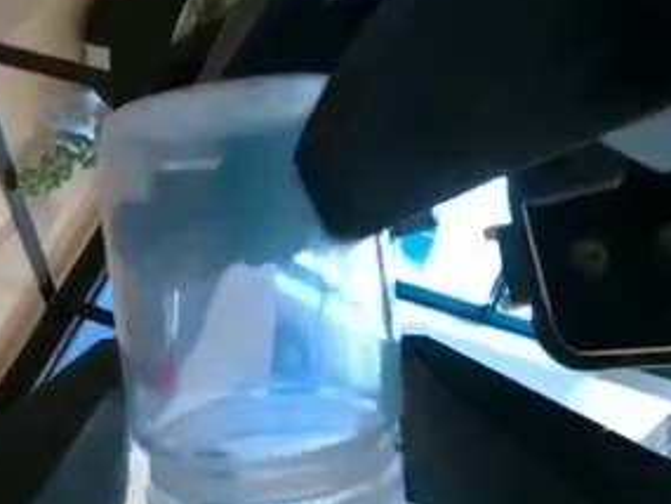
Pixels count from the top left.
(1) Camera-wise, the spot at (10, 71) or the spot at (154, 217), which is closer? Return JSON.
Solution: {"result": "spot at (154, 217)"}
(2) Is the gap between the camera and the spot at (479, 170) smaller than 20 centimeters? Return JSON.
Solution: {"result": true}
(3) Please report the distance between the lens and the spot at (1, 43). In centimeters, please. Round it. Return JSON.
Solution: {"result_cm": 34}
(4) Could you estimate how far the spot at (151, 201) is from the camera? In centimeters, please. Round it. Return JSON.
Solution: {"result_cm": 10}
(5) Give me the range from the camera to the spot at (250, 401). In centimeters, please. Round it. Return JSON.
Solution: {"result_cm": 10}
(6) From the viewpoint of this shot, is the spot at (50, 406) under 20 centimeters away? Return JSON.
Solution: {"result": true}
